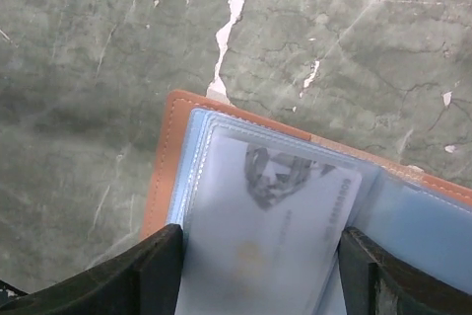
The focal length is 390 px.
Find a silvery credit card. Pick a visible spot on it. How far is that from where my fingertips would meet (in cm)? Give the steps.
Where the fingertips would meet: pixel (269, 230), depth: about 14.9 cm
Silvery credit card: pixel (268, 206), depth: about 14.2 cm
Forward = object depth - fingertip depth = 14.2 - 14.9 = -0.7 cm
Right of the fingertips: about 0.0 cm
Down from the fingertips: about -1.0 cm
Distance = sqrt(forward^2 + right^2 + down^2) = sqrt((-0.7)^2 + 0.0^2 + (-1.0)^2) = 1.2 cm
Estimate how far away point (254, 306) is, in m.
0.154
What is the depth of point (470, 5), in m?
0.126
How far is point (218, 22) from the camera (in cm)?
14.7
